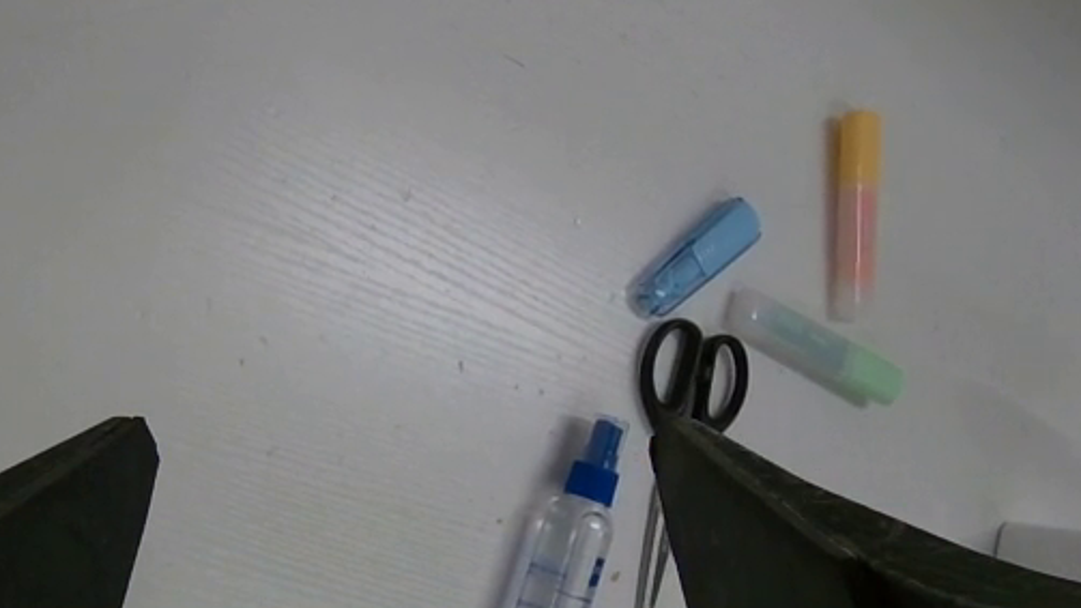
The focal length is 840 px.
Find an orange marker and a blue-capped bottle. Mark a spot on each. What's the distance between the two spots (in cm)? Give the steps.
Orange marker: at (862, 127), depth ≈ 46.5 cm
Blue-capped bottle: at (555, 576), depth ≈ 36.9 cm
Difference in the image plane ≈ 29.0 cm
Depth difference = 46.5 - 36.9 = 9.6 cm
Total distance = √(difference in the image plane² + depth difference²) = √(29.0² + 9.6²) = 30.5 cm
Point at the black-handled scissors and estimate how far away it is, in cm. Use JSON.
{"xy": [690, 383], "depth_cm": 42.3}
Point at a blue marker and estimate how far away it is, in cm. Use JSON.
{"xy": [727, 228], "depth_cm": 42.6}
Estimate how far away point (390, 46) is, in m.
0.371
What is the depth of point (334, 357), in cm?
35.4
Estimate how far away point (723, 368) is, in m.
0.438
